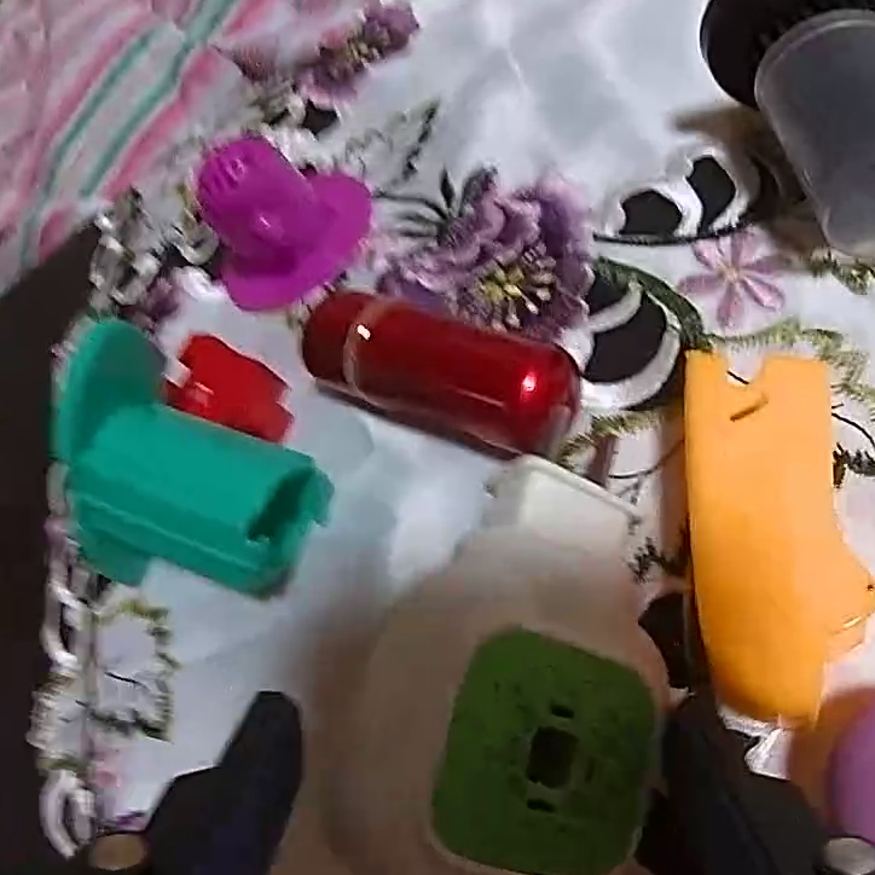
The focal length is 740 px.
> Relative to the purple cap near (x=285, y=225), which way is the red cylinder in the photo: right or left?
right
> To reach the red cylinder, which vertical direction in the picture must the purple cap near (x=285, y=225) travel?
down
> Is the red cylinder narrow enough to fit between gripper fingers opened all the way to 5 cm? Answer yes or no.
yes
